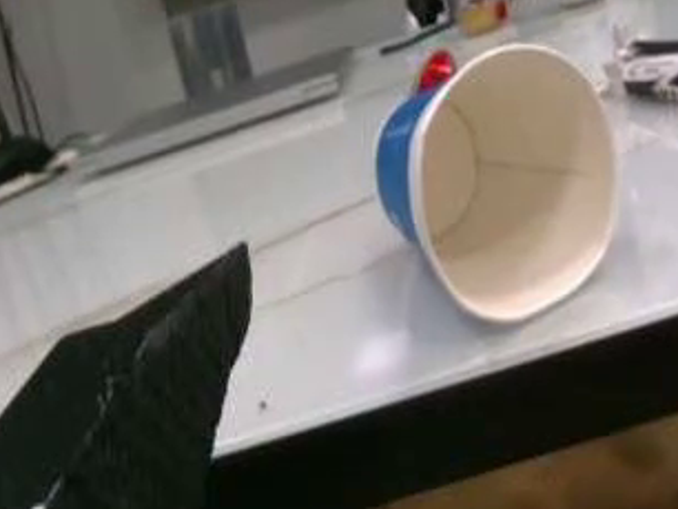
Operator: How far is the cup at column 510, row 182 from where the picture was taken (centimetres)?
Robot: about 35 cm
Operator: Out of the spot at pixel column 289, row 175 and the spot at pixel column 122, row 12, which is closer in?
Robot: the spot at pixel column 289, row 175
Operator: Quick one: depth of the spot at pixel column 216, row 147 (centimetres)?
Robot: about 78 cm
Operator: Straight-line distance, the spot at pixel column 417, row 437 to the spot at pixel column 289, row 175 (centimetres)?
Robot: about 33 cm
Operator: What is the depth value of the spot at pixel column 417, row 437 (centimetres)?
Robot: about 29 cm
